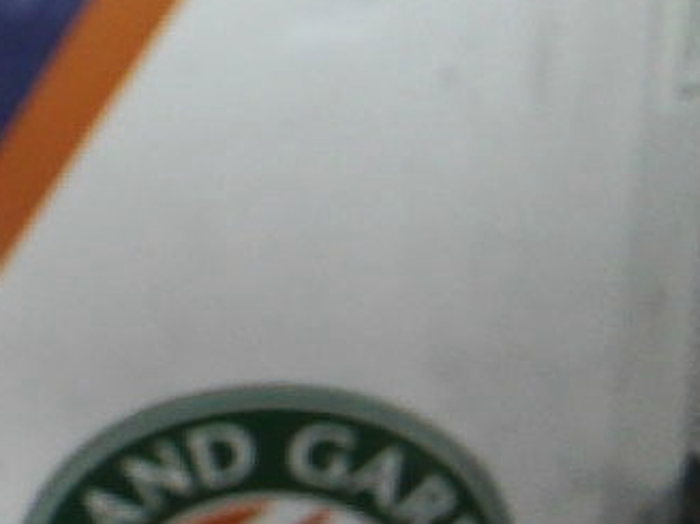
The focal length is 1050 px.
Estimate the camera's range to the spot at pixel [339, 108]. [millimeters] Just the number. 71
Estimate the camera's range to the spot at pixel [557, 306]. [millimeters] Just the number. 81
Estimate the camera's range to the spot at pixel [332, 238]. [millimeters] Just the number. 73
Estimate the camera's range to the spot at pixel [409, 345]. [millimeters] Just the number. 74
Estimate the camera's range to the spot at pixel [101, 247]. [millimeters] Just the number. 70
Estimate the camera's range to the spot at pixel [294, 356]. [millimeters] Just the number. 73
